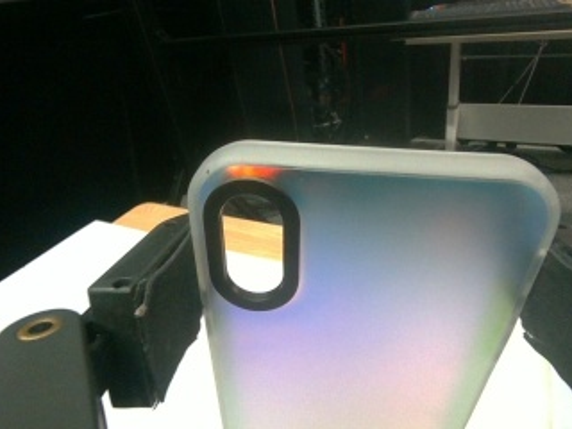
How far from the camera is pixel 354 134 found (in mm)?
2115

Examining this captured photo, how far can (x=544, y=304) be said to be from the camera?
0.078m

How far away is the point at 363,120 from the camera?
6.850 feet

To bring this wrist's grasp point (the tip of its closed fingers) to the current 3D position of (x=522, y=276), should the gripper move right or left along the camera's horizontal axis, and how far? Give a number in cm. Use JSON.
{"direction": "right", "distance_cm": 2.8}

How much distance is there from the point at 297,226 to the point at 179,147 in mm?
1623

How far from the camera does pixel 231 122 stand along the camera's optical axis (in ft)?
5.553

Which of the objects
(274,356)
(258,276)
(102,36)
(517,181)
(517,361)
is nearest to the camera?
(517,181)

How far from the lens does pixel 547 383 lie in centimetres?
30.1

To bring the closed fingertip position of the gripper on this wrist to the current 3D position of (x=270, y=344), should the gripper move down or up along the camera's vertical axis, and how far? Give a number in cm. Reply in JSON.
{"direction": "down", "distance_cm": 2.2}

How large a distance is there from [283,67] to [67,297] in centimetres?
116.6

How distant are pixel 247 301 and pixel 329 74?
2.070 m

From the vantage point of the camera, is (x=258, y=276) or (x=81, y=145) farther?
(x=81, y=145)

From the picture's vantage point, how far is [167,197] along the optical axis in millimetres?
1712

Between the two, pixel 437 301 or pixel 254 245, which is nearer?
pixel 437 301

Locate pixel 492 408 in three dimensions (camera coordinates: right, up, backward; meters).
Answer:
(0.162, -0.153, -0.292)

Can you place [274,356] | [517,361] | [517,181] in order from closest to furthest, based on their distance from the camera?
[517,181] → [274,356] → [517,361]

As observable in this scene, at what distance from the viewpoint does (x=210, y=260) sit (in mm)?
77

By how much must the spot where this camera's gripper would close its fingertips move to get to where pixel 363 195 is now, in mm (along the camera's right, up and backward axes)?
(-5, 9, 45)

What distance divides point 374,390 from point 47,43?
4.622ft

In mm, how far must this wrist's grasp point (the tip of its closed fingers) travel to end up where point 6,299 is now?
575

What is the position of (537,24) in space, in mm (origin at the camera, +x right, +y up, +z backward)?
(557, 423, -810)

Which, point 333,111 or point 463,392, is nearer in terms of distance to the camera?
point 463,392

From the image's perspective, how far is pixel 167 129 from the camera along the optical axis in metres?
1.584

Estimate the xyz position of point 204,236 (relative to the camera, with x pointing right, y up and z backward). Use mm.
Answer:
(-15, -4, -74)

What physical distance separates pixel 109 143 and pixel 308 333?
59.37 inches

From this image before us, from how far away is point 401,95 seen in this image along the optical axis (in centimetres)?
165.5

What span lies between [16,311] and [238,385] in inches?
20.80
